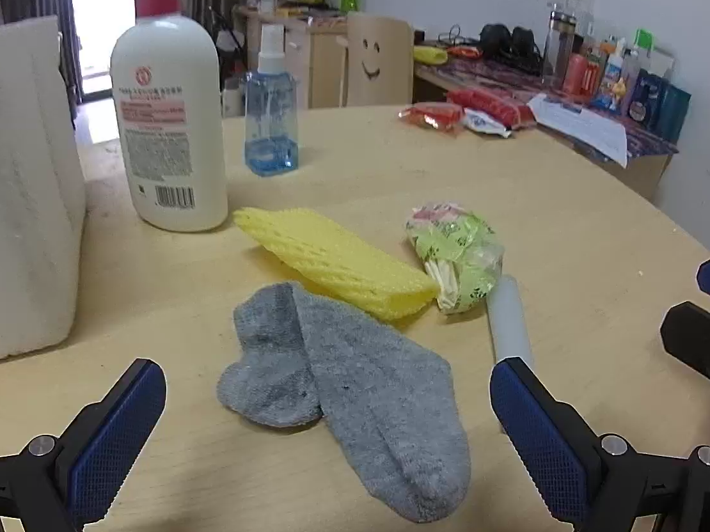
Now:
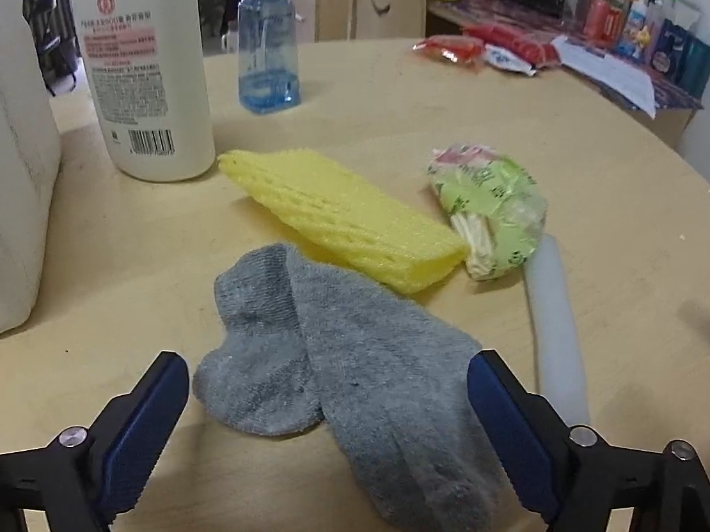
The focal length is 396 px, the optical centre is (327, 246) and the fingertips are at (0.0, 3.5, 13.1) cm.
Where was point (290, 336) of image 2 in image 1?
[294, 355]
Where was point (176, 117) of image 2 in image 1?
[198, 177]
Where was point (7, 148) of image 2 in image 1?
[53, 191]
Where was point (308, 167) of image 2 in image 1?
[307, 223]
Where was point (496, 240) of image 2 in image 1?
[460, 280]
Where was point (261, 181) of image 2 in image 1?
[270, 234]
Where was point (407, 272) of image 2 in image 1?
[385, 302]
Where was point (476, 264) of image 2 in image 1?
[445, 300]
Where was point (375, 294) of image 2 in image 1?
[361, 319]
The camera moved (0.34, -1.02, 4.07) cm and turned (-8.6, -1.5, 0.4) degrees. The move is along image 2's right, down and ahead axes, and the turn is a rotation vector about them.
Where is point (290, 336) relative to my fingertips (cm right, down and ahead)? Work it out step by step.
Match in image 1: (294, 355)
Lens distortion: small
Without the rotation = (294, 355) rotated by (8.6, 1.5, -0.4) degrees = (306, 293)
Shift in y = 293 - 336 = -43 px
Pixels from centre = 293 - 246 = 47 px
Depth = (focal length * move down - pixels from centre * move ahead) / shift = (396 * (-1.02) - 47 * 4.07) / (-43) = (-403.92 - 191.29) / (-43) = -595.21 / (-43) = 13.8 cm
Right of the camera = (x - centre x) * depth / focal length = (290 - 327) * 13.8 / 396 = -1.3 cm
Down from the camera = (y - centre y) * depth / focal length = (336 - 246) * 13.8 / 396 = 3.1 cm
From the fingertips = (right, down, depth) - fingertips = (-1.3, 3.1, 13.8) - (0.0, 3.5, 13.1) = (-1.3, -0.4, 0.7) cm
Between the fingers? maybe
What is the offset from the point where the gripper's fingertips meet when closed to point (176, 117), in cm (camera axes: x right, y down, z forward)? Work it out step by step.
Match in image 1: (198, 177)
Lens distortion: too large to triangulate
Depth ~ 18.6 cm
Right of the camera ~ -7.8 cm
Down from the camera ~ -6.7 cm
From the fingertips = (right, down, depth) - fingertips = (-7.8, -6.7, 18.6) - (0.0, 3.5, 13.1) = (-7.8, -10.2, 5.5) cm
Between the fingers? no
